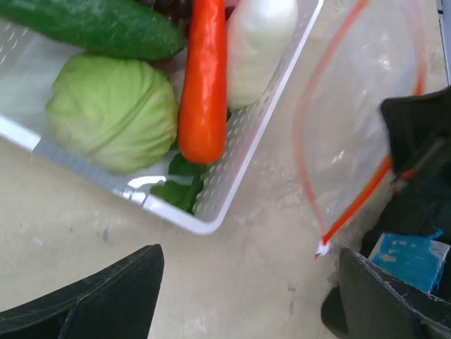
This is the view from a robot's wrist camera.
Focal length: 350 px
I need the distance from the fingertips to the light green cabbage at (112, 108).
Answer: 0.171 meters
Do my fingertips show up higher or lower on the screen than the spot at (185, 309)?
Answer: Higher
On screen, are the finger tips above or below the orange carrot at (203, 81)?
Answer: Below
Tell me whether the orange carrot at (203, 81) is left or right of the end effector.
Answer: Left
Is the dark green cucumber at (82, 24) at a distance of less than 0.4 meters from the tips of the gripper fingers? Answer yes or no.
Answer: Yes
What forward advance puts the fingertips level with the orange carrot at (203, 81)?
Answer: 0.182 meters
